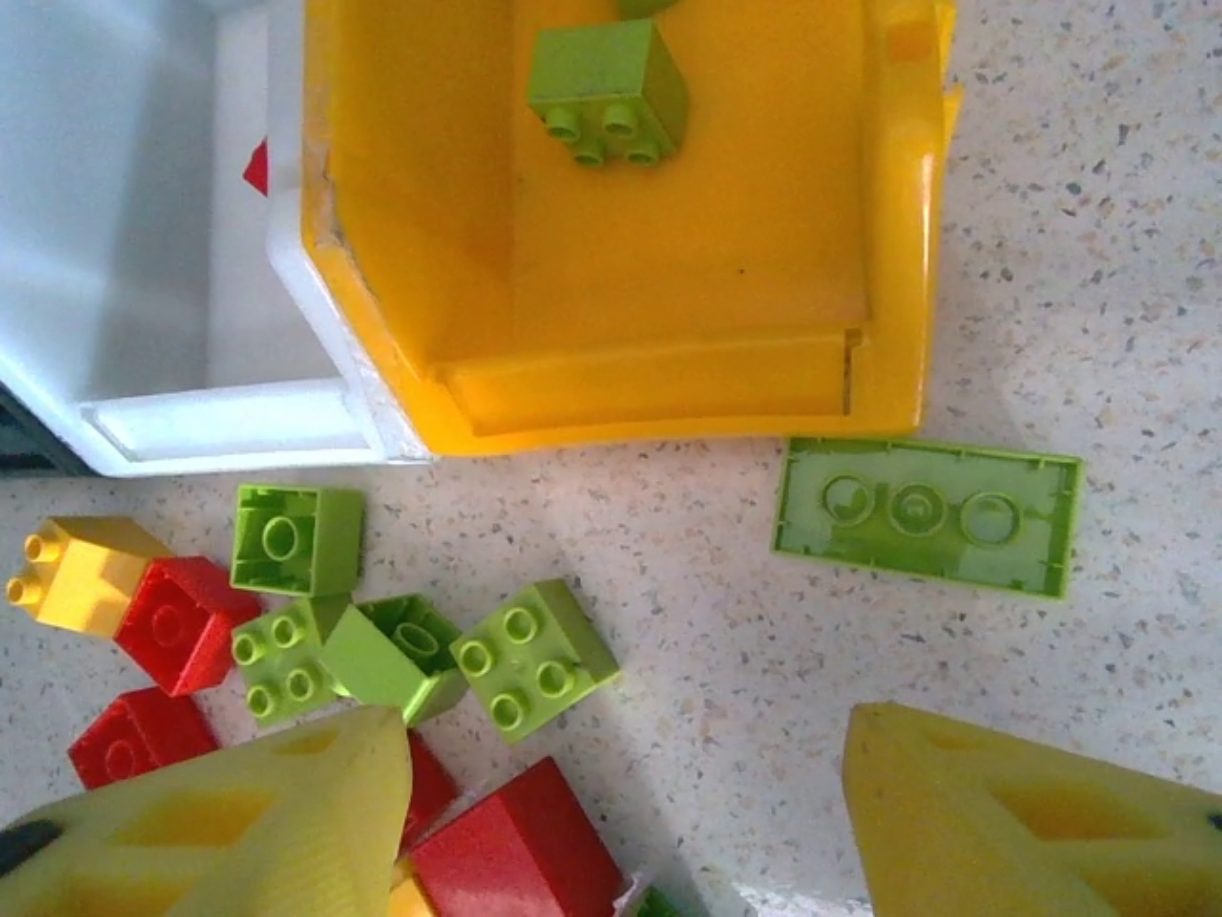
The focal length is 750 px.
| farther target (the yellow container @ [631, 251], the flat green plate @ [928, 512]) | The yellow container. |
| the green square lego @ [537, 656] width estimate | 0.036 metres. |
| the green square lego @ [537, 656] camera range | 0.194 metres. |
